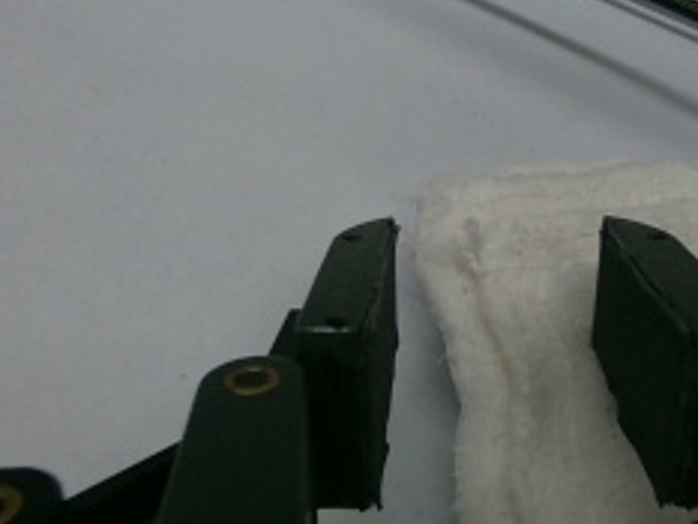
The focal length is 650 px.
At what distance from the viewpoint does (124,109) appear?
0.500ft

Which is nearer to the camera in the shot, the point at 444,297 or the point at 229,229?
the point at 444,297

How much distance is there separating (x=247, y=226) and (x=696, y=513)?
0.309 feet

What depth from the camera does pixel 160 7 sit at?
0.166 meters

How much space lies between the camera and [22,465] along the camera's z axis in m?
0.120

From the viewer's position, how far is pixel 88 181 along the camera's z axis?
14.5 cm

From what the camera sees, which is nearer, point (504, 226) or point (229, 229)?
point (504, 226)

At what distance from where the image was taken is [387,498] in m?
0.109

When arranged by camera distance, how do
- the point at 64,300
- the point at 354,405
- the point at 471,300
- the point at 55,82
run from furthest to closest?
the point at 55,82
the point at 64,300
the point at 471,300
the point at 354,405

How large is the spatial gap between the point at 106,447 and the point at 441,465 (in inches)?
2.25

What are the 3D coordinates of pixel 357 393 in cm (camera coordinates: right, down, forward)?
(0.1, 1.4, 7.1)

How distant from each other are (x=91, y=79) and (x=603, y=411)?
13.4 cm

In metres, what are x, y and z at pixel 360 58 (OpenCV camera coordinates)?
(0.003, -0.048, 0.152)

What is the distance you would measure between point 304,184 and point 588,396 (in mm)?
75

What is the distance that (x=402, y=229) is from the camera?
128 mm

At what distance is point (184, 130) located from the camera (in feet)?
0.486

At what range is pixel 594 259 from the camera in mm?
97

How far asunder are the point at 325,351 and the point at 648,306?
0.038 metres

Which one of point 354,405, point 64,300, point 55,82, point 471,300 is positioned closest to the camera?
point 354,405

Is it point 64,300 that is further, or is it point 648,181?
point 64,300

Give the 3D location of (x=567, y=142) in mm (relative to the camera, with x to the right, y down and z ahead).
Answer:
(47, -26, 135)

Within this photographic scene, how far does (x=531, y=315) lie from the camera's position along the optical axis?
0.093m
